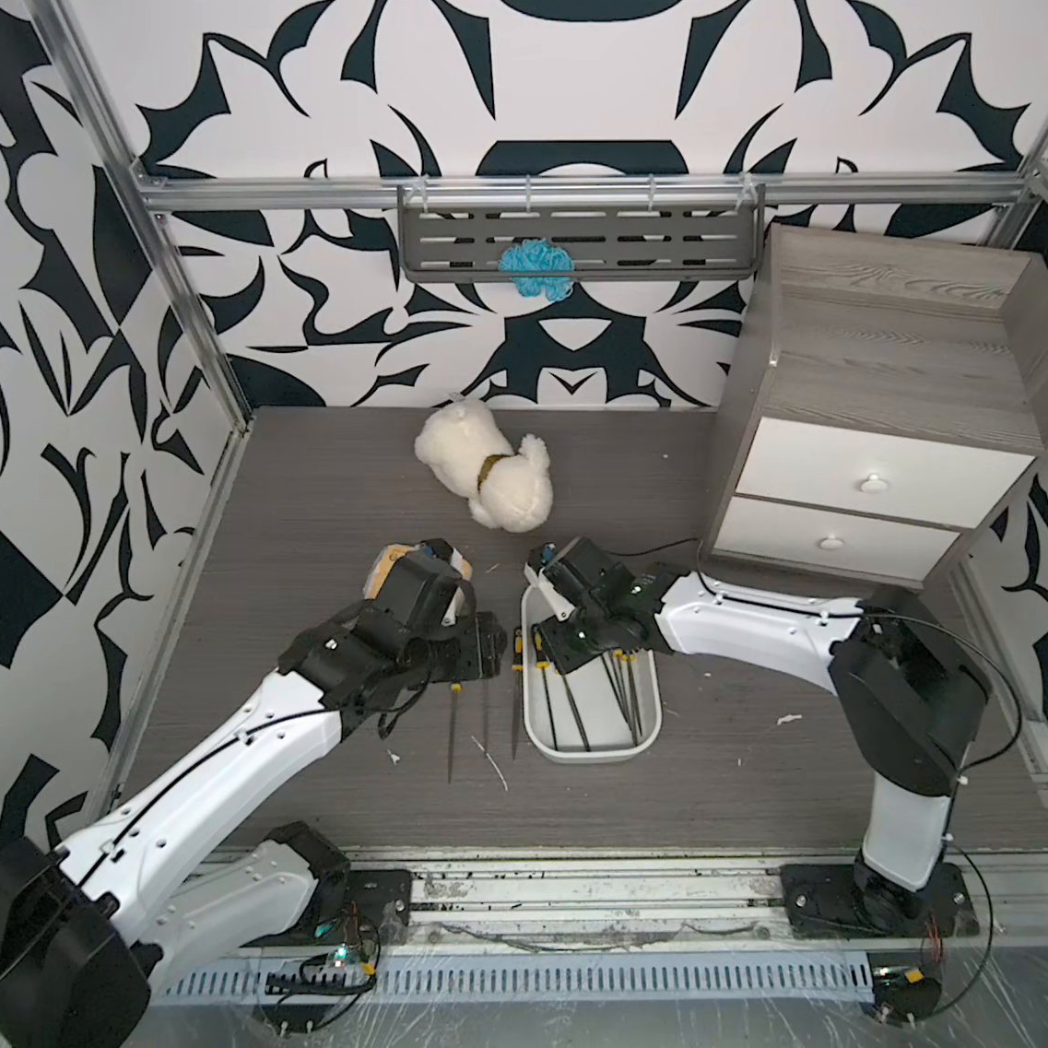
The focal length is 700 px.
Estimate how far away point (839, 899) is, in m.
0.750
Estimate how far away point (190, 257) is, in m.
1.027
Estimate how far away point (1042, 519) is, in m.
0.940
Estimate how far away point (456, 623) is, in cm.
71.0
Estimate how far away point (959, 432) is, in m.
0.770
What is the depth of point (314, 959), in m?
0.717
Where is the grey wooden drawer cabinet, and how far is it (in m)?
(881, 393), 0.811 m
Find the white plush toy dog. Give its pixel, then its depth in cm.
(509, 488), 101.7 cm
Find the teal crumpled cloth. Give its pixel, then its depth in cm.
(542, 255), 92.0 cm
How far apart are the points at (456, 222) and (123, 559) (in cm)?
64.7
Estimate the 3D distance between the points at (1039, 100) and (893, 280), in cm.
27.8
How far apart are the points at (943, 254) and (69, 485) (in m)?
1.101
